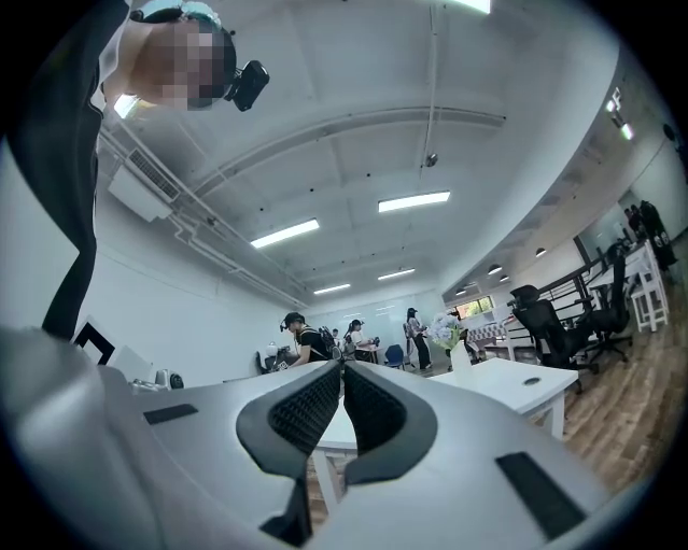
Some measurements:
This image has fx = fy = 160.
> How far away does the flowers seen at x=445, y=327 sit from the point where this was shot? Round it.
0.5 metres
> So how far is the spot at pixel x=431, y=276 from the flowers seen at x=445, y=327? Round it.
6.1 metres
> how far away is the spot at pixel x=307, y=155 from the spot at pixel x=237, y=211
Round it.
1.8 metres
